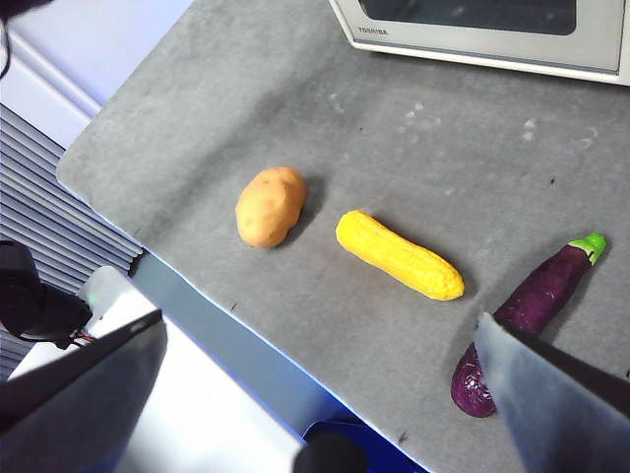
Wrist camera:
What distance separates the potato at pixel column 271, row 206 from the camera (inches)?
17.5 inches
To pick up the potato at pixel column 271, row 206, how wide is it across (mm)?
63 millimetres
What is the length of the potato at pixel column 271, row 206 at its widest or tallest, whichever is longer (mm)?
93 millimetres
